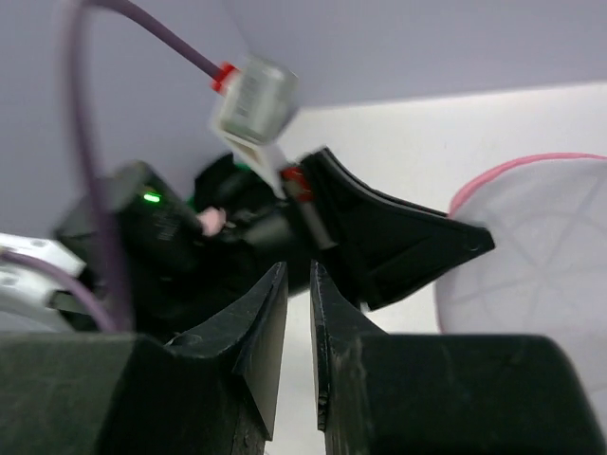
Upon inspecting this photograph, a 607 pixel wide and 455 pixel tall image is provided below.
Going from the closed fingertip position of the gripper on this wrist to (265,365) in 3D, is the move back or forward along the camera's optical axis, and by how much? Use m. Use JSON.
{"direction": "back", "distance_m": 0.060}

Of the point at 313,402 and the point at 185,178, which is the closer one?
the point at 313,402

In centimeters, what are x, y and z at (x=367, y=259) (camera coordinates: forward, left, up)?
(21.8, -3.3, -2.0)

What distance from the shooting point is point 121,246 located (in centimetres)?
19.1

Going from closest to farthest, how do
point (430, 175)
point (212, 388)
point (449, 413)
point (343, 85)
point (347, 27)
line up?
point (449, 413), point (212, 388), point (430, 175), point (347, 27), point (343, 85)

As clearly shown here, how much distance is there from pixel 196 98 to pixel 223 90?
0.768 metres

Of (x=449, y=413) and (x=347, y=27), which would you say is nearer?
(x=449, y=413)

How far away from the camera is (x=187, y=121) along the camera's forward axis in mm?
880

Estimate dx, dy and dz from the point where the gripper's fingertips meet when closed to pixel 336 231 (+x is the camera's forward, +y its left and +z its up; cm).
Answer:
(5.7, -1.9, 1.5)

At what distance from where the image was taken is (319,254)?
20.7cm

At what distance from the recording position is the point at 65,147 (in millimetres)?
708

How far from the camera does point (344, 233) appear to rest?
21.0 centimetres

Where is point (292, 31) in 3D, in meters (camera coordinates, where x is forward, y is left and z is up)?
(0.836, 0.042, 0.437)

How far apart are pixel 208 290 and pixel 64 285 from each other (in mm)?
108

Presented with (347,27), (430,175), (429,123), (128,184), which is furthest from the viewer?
(347,27)

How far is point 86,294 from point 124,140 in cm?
64.3

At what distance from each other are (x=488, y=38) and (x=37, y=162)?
826 mm

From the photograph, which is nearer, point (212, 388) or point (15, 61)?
point (212, 388)

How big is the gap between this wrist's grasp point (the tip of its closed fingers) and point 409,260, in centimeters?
9.4

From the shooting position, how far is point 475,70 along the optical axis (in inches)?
26.44

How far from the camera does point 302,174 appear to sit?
0.641 feet

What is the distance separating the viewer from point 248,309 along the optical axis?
95 millimetres

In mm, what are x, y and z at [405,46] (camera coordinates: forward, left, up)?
(710, -181, 343)

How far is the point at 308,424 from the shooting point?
452 mm

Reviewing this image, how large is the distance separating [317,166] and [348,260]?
0.181ft

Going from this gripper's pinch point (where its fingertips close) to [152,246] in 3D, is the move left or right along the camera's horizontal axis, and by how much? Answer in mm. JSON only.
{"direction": "left", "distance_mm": 79}

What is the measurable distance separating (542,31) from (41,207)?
35.77 inches
